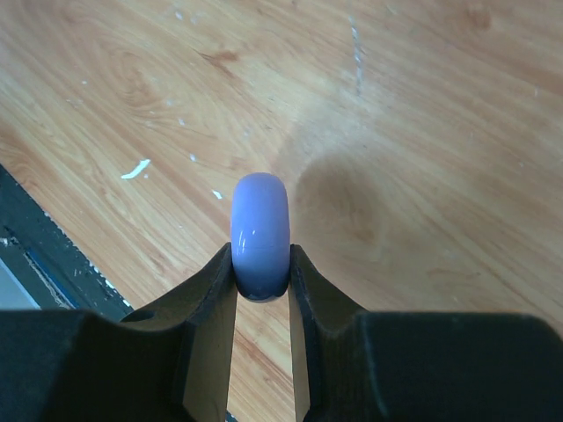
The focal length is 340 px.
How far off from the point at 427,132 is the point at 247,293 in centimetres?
9.0

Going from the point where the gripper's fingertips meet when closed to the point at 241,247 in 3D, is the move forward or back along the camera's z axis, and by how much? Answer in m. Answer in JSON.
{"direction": "back", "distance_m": 0.038}

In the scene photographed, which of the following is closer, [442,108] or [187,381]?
[187,381]

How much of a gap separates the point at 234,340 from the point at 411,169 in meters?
0.151

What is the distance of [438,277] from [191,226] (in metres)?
0.141

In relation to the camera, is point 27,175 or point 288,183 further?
point 27,175

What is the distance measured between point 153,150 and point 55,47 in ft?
0.386

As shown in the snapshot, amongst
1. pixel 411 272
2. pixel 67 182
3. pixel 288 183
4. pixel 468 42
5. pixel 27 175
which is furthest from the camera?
pixel 27 175

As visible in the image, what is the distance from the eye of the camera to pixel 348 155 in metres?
0.149

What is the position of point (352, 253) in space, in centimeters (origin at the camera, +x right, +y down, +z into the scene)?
(3.4, 2.1, 15.9)

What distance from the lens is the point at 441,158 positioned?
130 mm

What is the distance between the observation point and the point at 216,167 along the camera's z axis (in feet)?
0.623

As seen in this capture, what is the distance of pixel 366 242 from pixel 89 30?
219 millimetres

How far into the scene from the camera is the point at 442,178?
0.132 m

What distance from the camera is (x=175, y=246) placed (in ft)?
0.738

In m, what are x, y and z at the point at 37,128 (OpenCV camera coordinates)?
(-0.202, -0.067, 0.283)

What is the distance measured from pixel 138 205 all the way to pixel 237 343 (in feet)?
0.373

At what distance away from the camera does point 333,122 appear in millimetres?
149

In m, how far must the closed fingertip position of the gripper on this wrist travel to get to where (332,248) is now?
0.035

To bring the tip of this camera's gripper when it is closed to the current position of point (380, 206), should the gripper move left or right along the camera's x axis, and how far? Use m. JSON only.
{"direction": "right", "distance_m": 0.050}

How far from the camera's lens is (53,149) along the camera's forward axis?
27.8cm

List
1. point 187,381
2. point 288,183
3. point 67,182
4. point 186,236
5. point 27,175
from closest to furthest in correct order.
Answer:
point 187,381 < point 288,183 < point 186,236 < point 67,182 < point 27,175

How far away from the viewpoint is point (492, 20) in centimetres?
11.2

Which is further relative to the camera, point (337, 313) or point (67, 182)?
point (67, 182)

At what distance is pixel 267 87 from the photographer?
162 mm

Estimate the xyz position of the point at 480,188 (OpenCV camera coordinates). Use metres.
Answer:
(0.075, -0.007, 0.126)

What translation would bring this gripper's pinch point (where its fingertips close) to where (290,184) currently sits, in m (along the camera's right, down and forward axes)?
(0.012, -0.032, 0.019)
